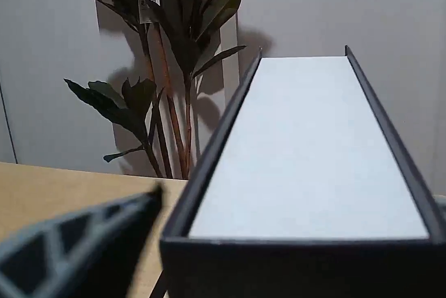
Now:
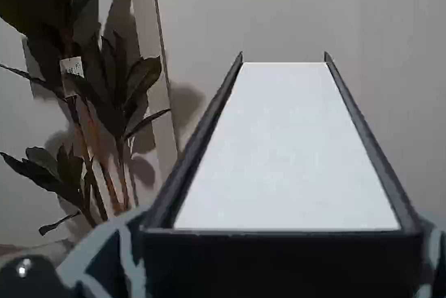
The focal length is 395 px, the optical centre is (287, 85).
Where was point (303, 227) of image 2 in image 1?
moved
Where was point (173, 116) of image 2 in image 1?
[240, 61]
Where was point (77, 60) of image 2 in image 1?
out of view
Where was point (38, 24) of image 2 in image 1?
out of view
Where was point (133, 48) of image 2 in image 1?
out of view
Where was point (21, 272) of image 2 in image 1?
on the gripper
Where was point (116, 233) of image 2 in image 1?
on the gripper
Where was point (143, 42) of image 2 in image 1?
out of view
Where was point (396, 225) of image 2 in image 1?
on the gripper
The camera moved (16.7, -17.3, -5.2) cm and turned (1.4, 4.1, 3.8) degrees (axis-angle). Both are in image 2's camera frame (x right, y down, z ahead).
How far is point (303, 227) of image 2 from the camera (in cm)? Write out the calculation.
Same point in image 1: it moved, so can't triangulate
Estimated depth ≈ 7.7 cm
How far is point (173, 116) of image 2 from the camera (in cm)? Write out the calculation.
Same point in image 1: (240, 61)
Lens distortion: small
With the camera's turn undone = (240, 61) rotated by (-1.4, -4.1, -3.8) degrees = (210, 75)
Disparity in y = 75 - 116 = -41 px
Pixels from centre = 75 - 85 = -10 px
Depth = (focal length · move down - pixels from centre · move ahead) / disparity = (395 · (-17.3) - (-10) · (-5.2)) / (-41) = (-6833.5 - 52) / (-41) = -6885.5 / (-41) = 167.9 cm
